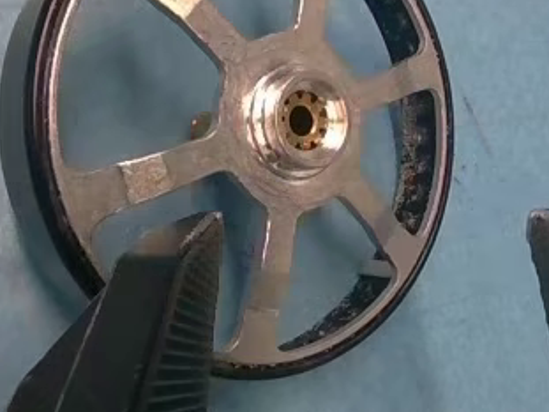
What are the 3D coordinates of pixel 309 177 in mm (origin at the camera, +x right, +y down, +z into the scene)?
(6, -5, 122)

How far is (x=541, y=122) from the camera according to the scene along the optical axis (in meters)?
0.19

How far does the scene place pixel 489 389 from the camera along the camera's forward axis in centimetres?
16.0

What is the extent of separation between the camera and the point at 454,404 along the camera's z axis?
0.15 m

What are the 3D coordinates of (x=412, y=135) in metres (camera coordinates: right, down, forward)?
(0.029, -0.015, 0.146)

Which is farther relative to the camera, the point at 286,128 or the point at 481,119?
the point at 481,119

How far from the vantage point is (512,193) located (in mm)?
173

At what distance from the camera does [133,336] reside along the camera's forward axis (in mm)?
73

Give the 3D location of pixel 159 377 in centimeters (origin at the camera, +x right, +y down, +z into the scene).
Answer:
(-1.1, 1.7, 7.1)

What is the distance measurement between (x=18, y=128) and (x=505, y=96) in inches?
4.87

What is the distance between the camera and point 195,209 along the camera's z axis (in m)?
0.13

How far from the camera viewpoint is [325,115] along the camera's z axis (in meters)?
0.12

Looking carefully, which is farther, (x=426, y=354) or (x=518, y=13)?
(x=518, y=13)

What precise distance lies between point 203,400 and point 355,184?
55mm

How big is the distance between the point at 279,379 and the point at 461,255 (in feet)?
0.17

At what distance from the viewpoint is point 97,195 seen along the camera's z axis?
4.18 inches

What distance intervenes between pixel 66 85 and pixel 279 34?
0.130ft

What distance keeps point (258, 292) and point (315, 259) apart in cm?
2.3

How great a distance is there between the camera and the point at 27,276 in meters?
0.12

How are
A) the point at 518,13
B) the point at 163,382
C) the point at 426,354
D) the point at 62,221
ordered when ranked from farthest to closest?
the point at 518,13
the point at 426,354
the point at 62,221
the point at 163,382

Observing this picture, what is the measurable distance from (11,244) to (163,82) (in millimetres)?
40

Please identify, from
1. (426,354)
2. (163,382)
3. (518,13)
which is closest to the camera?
(163,382)

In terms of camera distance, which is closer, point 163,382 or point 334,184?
point 163,382
